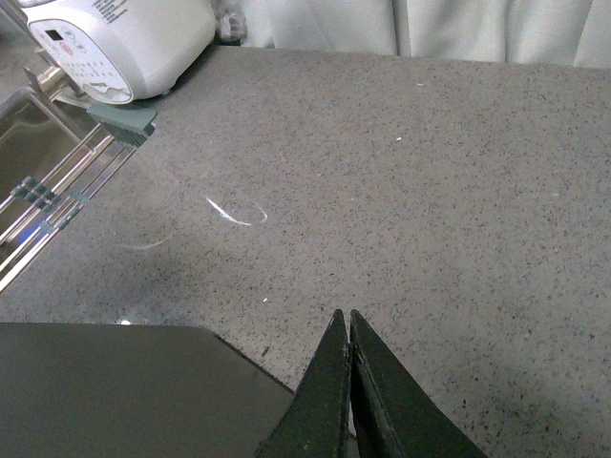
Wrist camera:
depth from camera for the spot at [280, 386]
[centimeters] 26.1
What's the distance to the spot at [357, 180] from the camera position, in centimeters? 34.6
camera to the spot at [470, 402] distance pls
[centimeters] 22.0
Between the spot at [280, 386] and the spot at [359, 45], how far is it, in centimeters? 38.5
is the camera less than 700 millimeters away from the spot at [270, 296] Yes.
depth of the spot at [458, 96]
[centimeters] 36.0
